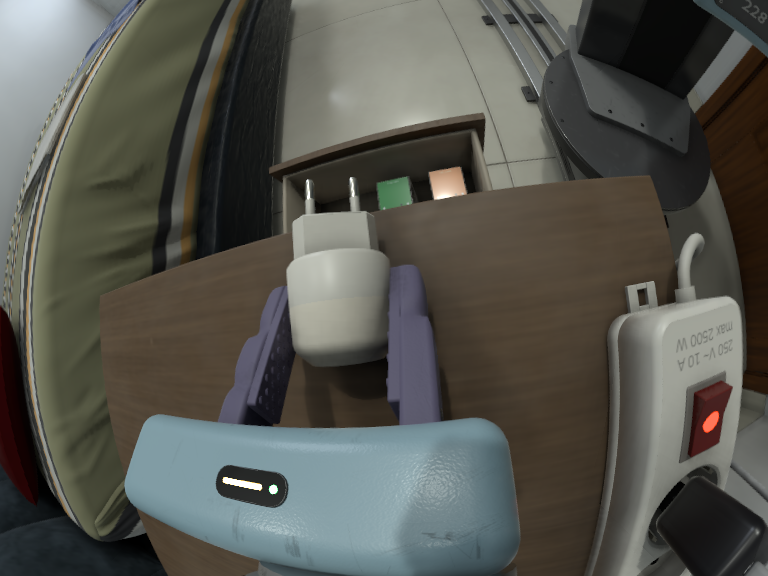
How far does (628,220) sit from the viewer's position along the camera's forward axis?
0.106 metres

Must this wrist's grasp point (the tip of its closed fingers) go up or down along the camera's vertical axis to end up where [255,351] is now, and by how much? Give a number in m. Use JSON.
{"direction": "down", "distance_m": 0.024}

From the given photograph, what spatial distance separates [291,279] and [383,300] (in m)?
0.034

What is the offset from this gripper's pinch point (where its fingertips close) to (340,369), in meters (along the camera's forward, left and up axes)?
(0.016, 0.024, -0.040)

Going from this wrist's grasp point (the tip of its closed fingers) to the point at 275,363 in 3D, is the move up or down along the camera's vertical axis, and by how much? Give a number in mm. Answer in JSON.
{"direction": "down", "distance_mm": 28}

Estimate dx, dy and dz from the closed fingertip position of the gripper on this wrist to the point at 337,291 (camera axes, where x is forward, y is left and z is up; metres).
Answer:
(-0.023, 0.018, -0.003)

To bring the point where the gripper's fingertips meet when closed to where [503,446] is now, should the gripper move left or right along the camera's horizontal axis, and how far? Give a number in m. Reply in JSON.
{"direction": "right", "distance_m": 0.019}

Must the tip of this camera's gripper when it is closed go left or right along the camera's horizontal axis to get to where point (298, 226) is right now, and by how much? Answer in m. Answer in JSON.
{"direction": "left", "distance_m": 0.037}

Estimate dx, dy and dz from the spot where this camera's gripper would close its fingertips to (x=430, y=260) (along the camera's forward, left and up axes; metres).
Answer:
(0.010, -0.017, 0.010)

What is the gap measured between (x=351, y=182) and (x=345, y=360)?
0.243ft

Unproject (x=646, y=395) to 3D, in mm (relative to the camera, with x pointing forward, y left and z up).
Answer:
(70, -90, -37)

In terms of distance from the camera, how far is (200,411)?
0.157m

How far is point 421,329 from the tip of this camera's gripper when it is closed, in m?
0.036

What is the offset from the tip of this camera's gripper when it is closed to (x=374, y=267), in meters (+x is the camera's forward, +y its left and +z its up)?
(-0.016, 0.007, 0.005)

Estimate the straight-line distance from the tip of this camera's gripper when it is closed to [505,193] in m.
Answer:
0.065

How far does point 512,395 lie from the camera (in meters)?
0.114

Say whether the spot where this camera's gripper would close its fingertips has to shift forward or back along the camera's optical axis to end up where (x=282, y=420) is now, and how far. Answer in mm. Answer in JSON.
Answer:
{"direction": "forward", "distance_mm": 21}

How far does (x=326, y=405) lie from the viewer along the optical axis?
0.135 m

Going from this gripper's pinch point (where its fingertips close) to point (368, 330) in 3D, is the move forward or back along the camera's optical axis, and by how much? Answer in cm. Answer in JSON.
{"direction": "back", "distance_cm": 2.2}

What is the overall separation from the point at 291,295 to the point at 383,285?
3.3cm
